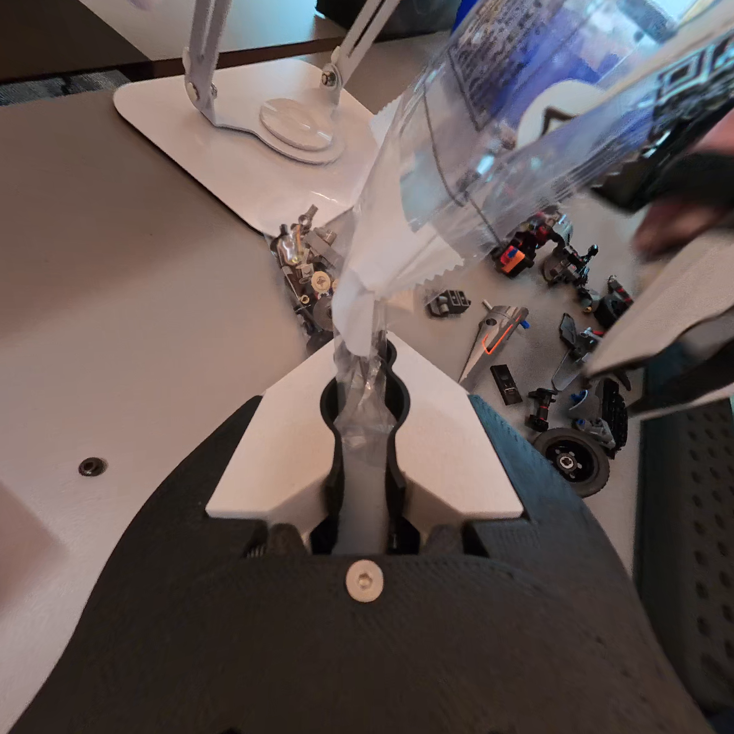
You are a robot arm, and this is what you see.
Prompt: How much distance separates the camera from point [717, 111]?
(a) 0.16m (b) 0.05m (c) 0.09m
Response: (a)

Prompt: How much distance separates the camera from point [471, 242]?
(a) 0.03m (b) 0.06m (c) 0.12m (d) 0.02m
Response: (b)

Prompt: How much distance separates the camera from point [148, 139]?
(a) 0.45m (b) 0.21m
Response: (b)

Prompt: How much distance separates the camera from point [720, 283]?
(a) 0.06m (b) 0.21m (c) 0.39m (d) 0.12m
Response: (d)

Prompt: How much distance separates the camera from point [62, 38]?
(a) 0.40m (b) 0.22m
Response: (b)

